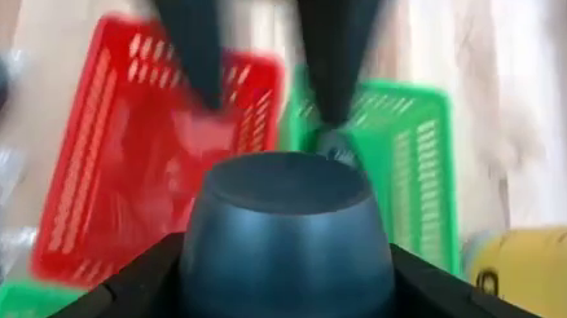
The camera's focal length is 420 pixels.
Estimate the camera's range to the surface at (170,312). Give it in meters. around 0.077 m
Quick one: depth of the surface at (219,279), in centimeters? around 7.1 cm
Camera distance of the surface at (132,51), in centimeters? around 25.6 cm
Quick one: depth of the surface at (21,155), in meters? around 0.249 m
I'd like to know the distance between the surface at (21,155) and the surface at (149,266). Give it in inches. around 8.7 in
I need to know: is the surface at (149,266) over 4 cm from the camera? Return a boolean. true
